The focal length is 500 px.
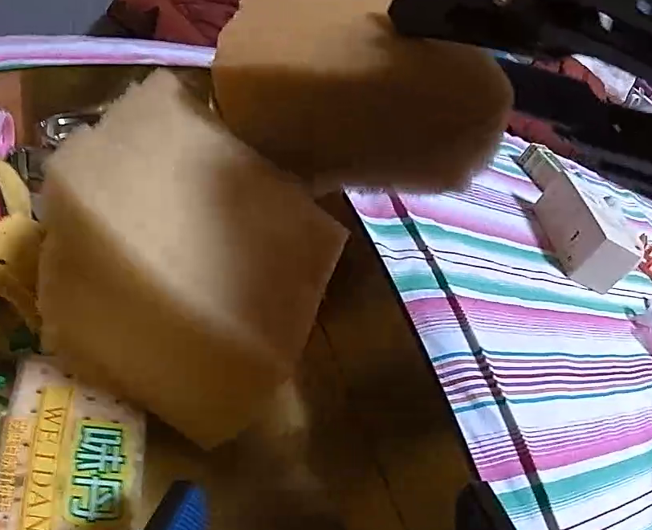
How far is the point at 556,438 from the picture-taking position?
0.740ft

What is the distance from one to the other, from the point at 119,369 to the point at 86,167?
0.062m

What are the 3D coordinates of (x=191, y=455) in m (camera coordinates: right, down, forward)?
(-0.047, 0.065, 0.157)

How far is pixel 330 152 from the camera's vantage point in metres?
0.137

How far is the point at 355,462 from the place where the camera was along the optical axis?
177 mm

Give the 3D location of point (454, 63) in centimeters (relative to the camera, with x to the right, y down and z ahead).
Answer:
(3.4, -5.6, 12.5)

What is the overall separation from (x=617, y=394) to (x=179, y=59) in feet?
1.395

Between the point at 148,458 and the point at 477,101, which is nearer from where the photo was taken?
the point at 477,101

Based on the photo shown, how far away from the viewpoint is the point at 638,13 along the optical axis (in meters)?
0.081

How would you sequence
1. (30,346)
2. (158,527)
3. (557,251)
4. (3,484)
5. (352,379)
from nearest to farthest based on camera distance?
(158,527) → (3,484) → (30,346) → (352,379) → (557,251)

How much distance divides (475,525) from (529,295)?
24.7cm

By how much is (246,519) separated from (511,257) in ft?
0.884

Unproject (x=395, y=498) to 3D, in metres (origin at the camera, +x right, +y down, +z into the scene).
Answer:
(0.026, 0.086, 0.166)

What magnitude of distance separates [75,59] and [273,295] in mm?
338

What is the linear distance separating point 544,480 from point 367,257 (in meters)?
0.138

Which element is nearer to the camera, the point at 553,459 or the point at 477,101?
the point at 477,101

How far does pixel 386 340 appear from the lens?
0.173 meters

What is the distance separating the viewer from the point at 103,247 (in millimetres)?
117

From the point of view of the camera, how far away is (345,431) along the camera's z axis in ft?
0.608

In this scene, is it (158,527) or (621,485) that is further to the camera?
(621,485)

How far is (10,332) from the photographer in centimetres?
15.2

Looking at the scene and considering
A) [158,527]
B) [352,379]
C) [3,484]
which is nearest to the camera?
[158,527]

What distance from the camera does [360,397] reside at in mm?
188
